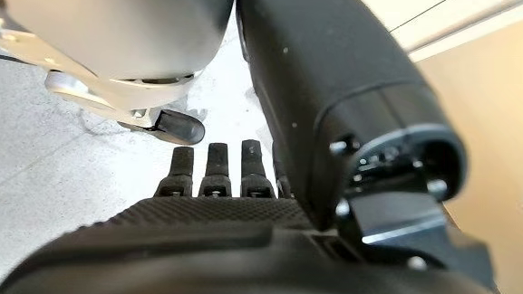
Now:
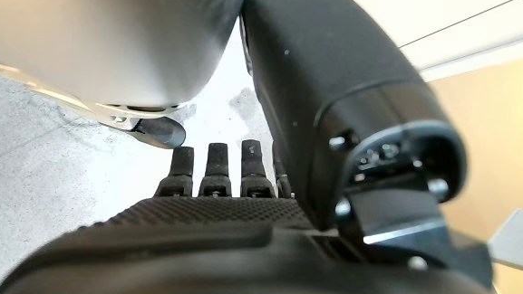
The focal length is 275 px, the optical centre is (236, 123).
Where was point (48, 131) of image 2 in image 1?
[74, 138]
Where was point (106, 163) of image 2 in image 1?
[131, 163]
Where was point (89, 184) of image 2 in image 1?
[117, 185]
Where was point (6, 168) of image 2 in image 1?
[39, 176]
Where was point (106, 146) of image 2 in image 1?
[129, 147]
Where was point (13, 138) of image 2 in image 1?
[42, 147]
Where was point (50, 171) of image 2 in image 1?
[79, 176]
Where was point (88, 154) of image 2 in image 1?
[113, 156]
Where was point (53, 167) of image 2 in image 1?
[81, 172]
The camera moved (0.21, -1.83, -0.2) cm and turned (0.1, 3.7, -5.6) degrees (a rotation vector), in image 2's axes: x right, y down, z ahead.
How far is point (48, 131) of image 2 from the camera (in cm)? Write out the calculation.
In image 1: (74, 138)
Lens distortion: small
Without the rotation = (74, 138) rotated by (-0.1, -3.7, 5.6) degrees = (48, 122)
Shift in y = 122 - 131 = -9 px, too small to triangulate
Depth by eye: about 51.5 cm
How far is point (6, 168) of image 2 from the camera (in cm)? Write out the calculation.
In image 1: (39, 176)
Lens distortion: small
Without the rotation = (39, 176) rotated by (-0.1, -3.7, 5.6) degrees = (6, 158)
Shift in y = 158 - 168 = -10 px
Pixels from centre = 158 - 123 = 35 px
Depth = (focal length * move down - pixels from centre * move ahead) / shift = (275 * (-1.83) - 35 * (-0.2)) / (-10) = (-503.25 - (-7)) / (-10) = -496.25 / (-10) = 49.6 cm
